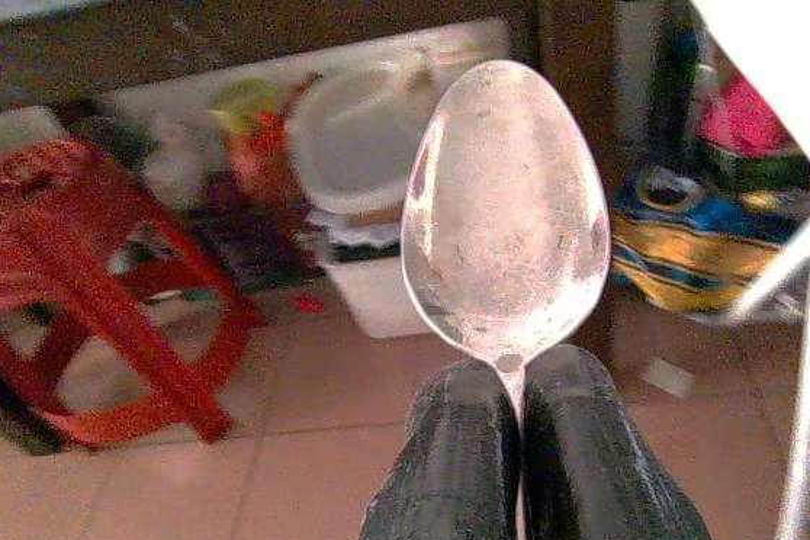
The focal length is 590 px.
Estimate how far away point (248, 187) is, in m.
1.184
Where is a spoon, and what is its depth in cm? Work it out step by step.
Location: (505, 219)
Edge pixels: (439, 335), (570, 113)
Apparent size = √((570 - 439)² + (335 - 113)²) = 258 px
Real size ≈ 5.1 cm
Depth = focal length × real size / apparent size = 590 × 5.1 / 258 = 11.7 cm
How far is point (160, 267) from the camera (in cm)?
113.1
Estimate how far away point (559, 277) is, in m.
0.110
